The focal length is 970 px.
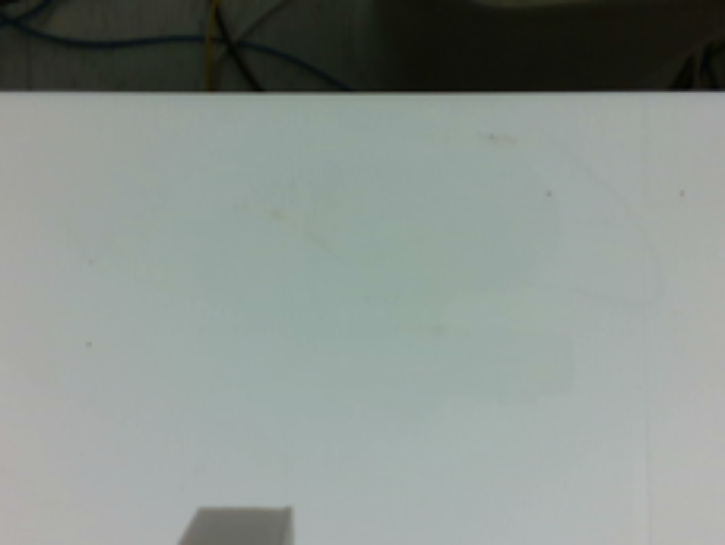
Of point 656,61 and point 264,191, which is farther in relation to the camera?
point 656,61

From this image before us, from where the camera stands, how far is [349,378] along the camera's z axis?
0.289 m

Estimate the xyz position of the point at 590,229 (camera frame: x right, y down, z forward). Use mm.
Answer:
(68, -13, 291)

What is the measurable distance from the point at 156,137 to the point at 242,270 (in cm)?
4.7

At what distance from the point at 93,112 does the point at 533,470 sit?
0.168 meters

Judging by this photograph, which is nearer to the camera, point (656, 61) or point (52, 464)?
point (52, 464)

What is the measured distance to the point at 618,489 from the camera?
29.1 centimetres

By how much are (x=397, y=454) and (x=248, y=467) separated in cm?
4.4

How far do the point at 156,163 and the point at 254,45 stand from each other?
996mm

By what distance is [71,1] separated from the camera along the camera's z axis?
4.089 ft

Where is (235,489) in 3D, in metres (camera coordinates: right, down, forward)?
(-0.038, 0.065, 0.287)

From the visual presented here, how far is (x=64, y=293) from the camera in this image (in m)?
0.287

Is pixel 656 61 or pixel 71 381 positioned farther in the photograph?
pixel 656 61

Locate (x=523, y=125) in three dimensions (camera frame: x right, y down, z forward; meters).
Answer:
(0.048, -0.044, 0.291)

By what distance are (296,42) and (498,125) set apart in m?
1.001

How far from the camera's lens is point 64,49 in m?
1.247

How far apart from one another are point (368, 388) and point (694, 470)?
100 mm

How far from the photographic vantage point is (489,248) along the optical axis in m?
0.290

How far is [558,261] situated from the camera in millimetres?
291

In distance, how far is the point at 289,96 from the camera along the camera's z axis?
0.948 feet

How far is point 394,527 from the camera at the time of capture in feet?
0.947
